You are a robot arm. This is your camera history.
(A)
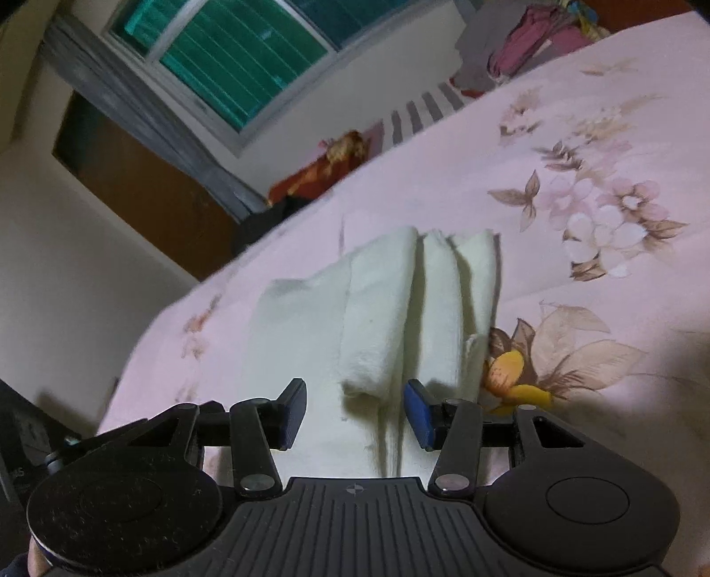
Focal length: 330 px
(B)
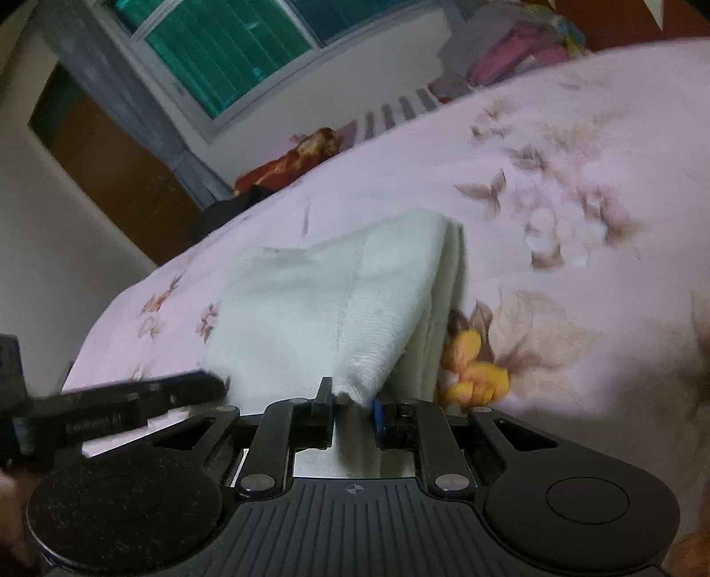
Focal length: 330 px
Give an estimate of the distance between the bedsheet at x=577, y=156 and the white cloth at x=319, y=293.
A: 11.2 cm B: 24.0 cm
B

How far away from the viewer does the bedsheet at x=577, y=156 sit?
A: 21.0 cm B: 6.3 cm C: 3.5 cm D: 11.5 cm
A

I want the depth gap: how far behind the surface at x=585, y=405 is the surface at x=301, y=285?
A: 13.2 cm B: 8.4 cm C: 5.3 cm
B

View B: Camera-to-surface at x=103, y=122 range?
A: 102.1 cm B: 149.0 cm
B

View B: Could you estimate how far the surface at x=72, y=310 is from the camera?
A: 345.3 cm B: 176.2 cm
B

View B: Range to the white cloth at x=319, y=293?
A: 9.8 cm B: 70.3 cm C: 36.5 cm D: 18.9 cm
D

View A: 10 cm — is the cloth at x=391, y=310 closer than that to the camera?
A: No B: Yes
A

